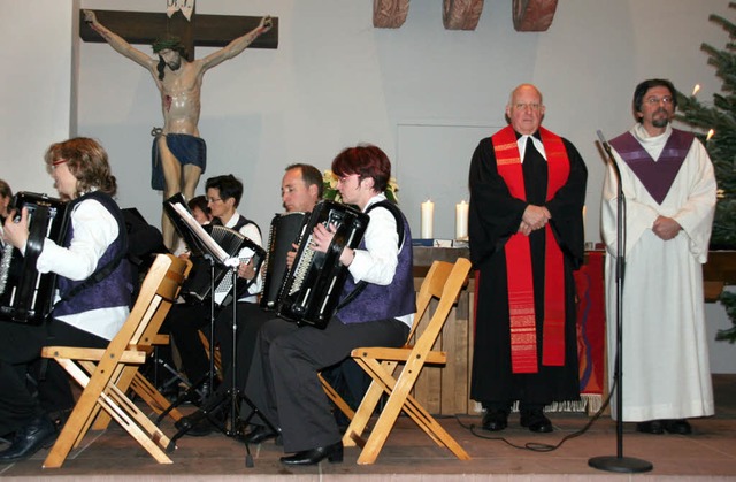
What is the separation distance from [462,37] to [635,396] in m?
4.60

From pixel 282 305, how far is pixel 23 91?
4.18 metres

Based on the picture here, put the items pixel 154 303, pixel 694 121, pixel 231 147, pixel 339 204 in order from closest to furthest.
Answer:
pixel 339 204, pixel 154 303, pixel 694 121, pixel 231 147

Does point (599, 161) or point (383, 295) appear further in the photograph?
point (599, 161)

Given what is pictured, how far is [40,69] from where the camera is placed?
681cm

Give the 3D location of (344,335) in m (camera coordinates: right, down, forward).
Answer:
(-0.10, 0.41, 3.69)

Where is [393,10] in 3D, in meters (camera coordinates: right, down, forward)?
(0.24, -2.10, 7.68)

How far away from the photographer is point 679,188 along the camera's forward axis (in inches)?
188

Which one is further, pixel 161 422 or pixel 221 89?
pixel 221 89

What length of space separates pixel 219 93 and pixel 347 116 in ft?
4.10

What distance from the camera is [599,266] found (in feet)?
17.2

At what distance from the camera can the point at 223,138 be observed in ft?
26.4

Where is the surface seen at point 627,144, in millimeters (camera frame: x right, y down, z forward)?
(1504, -560, 4883)

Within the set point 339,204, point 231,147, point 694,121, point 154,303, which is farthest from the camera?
point 231,147

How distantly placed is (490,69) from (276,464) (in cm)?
548

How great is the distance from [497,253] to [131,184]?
4.38 metres

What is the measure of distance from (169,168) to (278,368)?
4.02 metres

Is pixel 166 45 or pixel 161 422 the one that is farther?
pixel 166 45

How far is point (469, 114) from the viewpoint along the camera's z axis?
819cm

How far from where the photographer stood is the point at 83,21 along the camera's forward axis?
292 inches

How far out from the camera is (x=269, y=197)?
8.04 meters

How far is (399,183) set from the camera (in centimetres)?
812

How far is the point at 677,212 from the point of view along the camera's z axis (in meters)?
4.73
